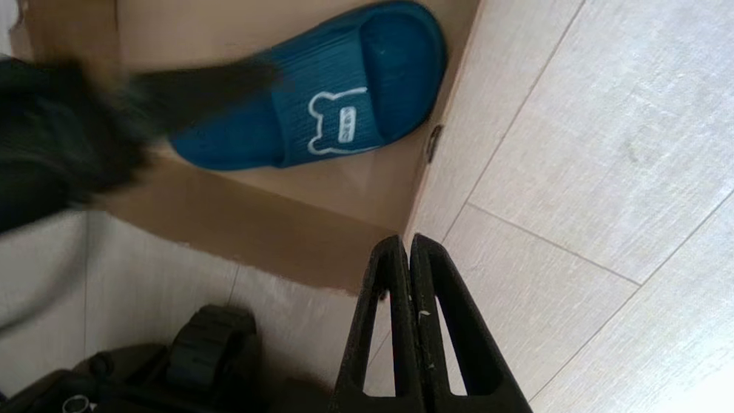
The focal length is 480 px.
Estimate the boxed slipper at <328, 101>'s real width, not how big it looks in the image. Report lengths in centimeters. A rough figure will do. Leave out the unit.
10
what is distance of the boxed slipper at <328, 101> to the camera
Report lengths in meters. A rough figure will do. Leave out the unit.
0.38
